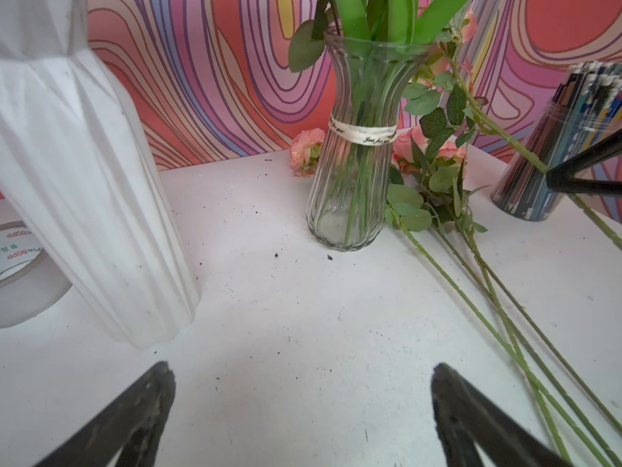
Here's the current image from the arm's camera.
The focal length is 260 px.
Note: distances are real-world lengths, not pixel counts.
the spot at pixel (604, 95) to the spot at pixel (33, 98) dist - 51.8cm
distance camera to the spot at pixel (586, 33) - 47.4cm
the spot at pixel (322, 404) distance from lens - 22.0cm
